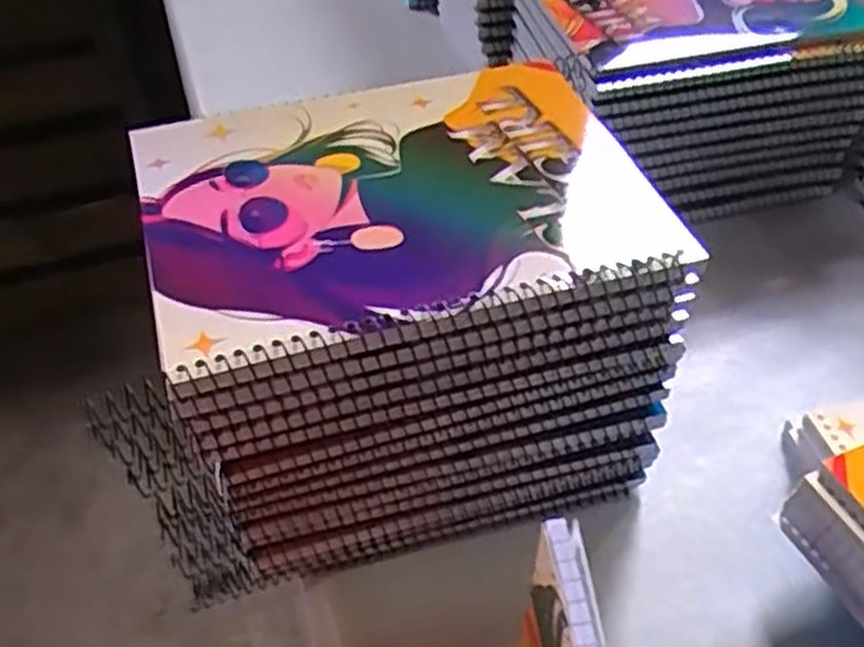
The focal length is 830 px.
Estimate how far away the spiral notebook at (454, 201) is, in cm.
33.4
